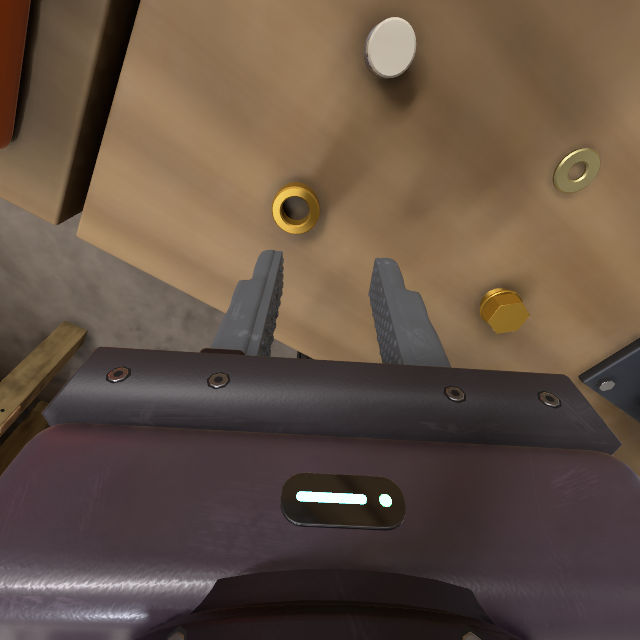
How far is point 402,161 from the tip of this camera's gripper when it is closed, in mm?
73

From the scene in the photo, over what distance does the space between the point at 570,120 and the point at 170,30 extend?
0.622ft

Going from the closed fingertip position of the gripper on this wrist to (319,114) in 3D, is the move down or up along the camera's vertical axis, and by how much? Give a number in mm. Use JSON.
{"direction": "up", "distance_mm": 77}

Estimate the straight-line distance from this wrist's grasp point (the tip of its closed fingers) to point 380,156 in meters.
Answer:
0.069

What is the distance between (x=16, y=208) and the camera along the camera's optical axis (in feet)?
3.551

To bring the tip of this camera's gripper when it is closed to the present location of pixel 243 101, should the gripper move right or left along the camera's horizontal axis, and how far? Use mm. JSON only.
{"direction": "left", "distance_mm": 40}

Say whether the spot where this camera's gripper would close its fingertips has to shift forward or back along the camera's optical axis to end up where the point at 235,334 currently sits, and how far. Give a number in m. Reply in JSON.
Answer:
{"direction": "back", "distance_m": 0.059}

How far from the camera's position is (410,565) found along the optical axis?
46 mm

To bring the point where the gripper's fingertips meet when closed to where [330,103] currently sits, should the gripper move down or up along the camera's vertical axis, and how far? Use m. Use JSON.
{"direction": "up", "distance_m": 0.081}

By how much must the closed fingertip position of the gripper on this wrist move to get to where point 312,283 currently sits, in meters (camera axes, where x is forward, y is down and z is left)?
(0.058, -0.001, 0.008)

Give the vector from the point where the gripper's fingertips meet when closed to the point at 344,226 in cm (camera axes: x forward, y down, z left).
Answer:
(3.5, -3.2, -1.1)

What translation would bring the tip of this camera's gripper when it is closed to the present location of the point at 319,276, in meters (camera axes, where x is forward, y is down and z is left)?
(0.055, -0.005, 0.004)

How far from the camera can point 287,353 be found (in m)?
1.429

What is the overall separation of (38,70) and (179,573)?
8.51 inches

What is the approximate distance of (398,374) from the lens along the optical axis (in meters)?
0.077

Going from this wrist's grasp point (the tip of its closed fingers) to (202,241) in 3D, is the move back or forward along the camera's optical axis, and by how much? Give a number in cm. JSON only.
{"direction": "forward", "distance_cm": 4.2}

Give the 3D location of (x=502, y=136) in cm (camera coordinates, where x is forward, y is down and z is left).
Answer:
(16.9, -9.2, -9.1)

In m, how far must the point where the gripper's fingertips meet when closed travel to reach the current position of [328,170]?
0.059

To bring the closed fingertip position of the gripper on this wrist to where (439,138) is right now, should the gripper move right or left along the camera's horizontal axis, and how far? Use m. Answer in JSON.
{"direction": "right", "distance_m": 0.056}

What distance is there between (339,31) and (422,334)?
137 millimetres
